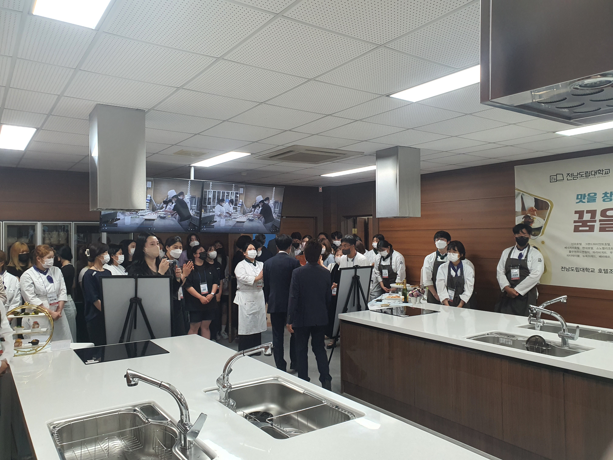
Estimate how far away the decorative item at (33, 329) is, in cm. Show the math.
Opposite edges: (30, 304), (30, 354)
Real span ≈ 38.1 cm
Span in the image = 354 − 304 = 50 px
Focal length ≈ 460 px
Distance = focal length × real span / span in the image = 460 × 38.1 / 50 = 350.5 cm
